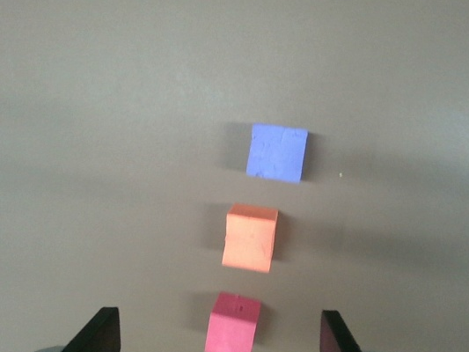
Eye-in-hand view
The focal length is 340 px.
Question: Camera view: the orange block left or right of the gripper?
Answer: Right

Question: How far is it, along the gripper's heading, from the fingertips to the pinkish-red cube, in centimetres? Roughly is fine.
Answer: 26 cm

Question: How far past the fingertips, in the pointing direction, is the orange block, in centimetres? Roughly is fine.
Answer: 23 cm

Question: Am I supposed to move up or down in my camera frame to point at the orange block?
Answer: Up

